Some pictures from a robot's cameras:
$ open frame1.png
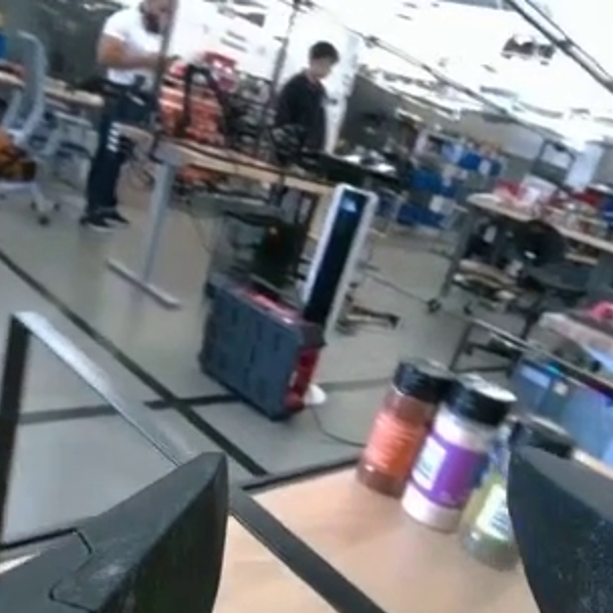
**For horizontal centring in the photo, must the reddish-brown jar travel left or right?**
left

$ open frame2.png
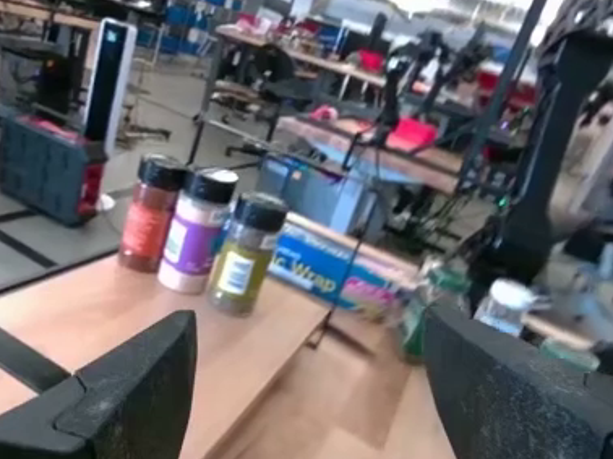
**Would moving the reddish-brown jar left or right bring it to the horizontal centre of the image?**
right

